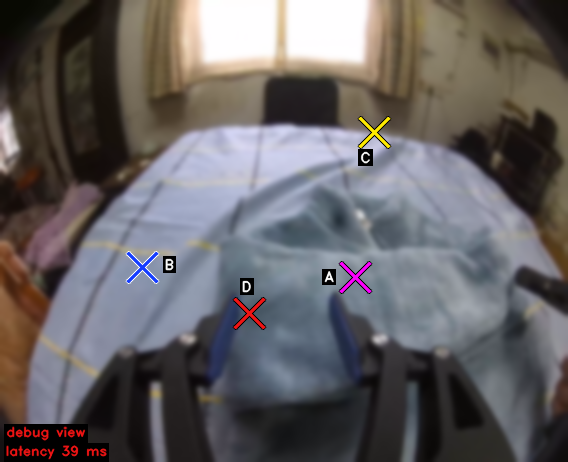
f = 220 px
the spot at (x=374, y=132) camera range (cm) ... 121
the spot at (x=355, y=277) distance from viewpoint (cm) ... 17
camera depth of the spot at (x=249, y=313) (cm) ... 16
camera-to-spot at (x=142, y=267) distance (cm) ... 21
